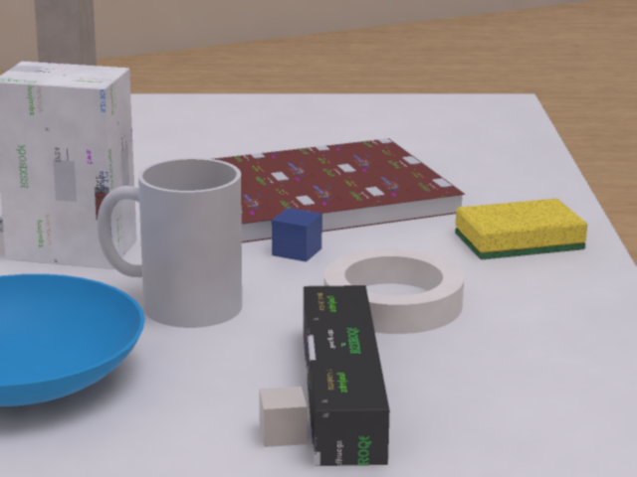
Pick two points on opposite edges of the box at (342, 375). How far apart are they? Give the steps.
True size ≈ 4.9 cm
Endpoints: (306, 378), (382, 372)
Size in the image = √((382 − 306)² + (378 − 372)²) = 76 px
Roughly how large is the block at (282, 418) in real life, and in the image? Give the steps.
True size ≈ 3.7 cm
Endpoints: (282, 388), (283, 445)
Size in the image = √((283 − 282)² + (445 − 388)²) = 57 px
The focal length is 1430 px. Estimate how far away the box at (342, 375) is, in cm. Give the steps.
Depth = focal length × true size / size in the image = 1430 × 4.9 / 76 = 92.2 cm
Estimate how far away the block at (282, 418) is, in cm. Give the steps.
Depth = focal length × true size / size in the image = 1430 × 3.7 / 57 = 92.8 cm
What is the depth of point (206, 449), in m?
0.909
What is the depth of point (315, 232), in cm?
119.7
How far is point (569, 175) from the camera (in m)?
1.395
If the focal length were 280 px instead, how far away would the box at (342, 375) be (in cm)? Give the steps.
Depth = focal length × true size / size in the image = 280 × 4.9 / 76 = 18.1 cm
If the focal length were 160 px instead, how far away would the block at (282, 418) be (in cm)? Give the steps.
Depth = focal length × true size / size in the image = 160 × 3.7 / 57 = 10.4 cm
